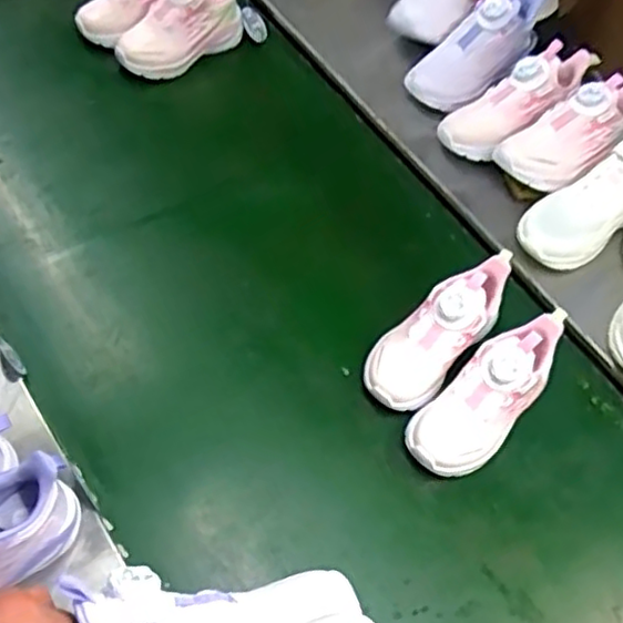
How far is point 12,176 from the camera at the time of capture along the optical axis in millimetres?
912

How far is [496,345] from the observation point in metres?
0.741

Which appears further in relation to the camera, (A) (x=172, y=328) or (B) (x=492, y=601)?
(A) (x=172, y=328)

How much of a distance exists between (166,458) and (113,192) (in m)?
0.357

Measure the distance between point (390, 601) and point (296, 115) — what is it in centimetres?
67.5

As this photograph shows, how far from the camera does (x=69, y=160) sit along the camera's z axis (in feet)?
3.061

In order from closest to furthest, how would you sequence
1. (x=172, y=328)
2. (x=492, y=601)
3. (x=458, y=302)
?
(x=492, y=601), (x=458, y=302), (x=172, y=328)

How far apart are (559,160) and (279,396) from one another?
0.431 metres

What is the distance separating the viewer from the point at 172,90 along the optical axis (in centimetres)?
105.1

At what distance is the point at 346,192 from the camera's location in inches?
38.61

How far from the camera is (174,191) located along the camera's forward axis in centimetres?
93.7

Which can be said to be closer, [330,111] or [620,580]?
[620,580]

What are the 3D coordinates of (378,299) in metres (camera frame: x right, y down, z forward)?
(0.074, -0.008, 0.871)

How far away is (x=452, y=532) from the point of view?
718 mm

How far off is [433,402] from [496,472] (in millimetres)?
98

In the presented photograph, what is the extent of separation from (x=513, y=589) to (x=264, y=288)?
1.419ft

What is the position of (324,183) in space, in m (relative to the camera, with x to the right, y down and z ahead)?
(0.011, -0.161, 0.991)

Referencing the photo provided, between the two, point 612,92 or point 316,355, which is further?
point 612,92

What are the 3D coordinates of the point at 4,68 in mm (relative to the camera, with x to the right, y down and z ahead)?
(-459, -353, 1086)

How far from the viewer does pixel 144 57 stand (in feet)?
3.303

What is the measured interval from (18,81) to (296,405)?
2.160 ft

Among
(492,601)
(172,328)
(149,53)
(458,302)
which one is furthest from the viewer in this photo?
(149,53)

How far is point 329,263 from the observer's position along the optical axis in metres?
0.913
